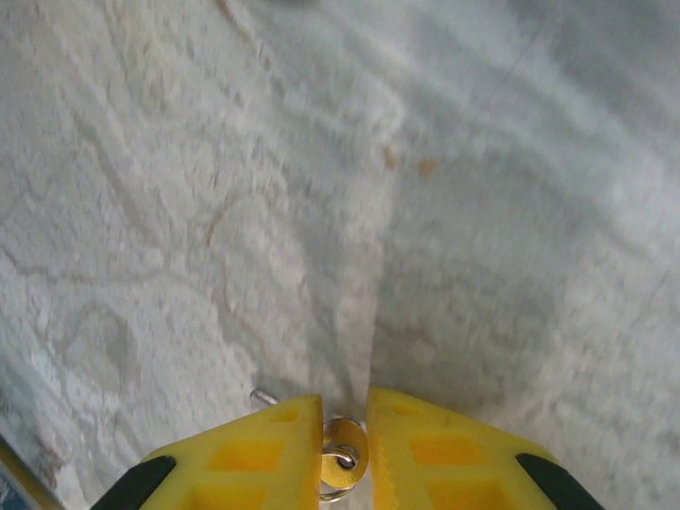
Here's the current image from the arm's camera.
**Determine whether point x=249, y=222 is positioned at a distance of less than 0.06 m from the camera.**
no

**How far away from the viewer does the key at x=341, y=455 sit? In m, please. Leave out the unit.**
0.093

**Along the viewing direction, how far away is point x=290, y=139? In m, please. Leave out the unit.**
0.094

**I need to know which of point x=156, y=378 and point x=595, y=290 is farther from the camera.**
point x=156, y=378

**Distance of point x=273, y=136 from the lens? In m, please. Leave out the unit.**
0.095

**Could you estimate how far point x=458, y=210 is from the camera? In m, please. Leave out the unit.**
0.081

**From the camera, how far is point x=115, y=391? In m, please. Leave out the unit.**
0.131

